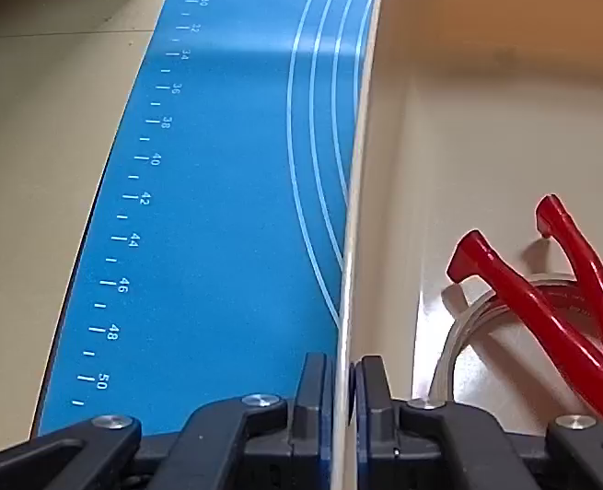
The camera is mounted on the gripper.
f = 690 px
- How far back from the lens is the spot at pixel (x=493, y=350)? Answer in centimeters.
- About 23.3cm
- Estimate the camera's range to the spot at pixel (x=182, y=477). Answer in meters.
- About 0.077m
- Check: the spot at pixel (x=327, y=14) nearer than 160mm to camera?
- No
